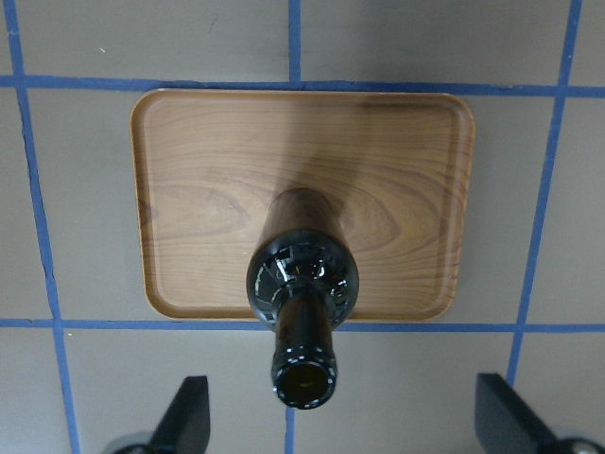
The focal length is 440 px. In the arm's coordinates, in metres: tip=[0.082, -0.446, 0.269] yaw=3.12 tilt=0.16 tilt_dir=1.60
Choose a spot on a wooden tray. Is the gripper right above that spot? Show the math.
Wooden tray: at (388, 155)
Going straight down, the gripper lands at: (331, 327)
Gap right in the image ≈ 0.068 m
Gap up in the image ≈ 0.054 m
Image right, in the arm's axes = (cos(yaw), sin(yaw)) = (cos(3.12), sin(3.12)) = (-1.000, 0.022)
Image up, in the arm's axes = (-sin(yaw), cos(yaw)) = (-0.022, -1.000)
Move = gap right * image right + gap up * image up = 0.068 * (-1.000, 0.022) + 0.054 * (-0.022, -1.000) = (-0.069, -0.053) m
Target = tip + move = (0.082, -0.446) + (-0.069, -0.053) = (0.013, -0.499) m
Distance to move = sqrt((-0.069)^2 + (-0.053)^2) = 0.087 m
Lined up (within 0.02 m)? 0.087 >= 0.02, so no
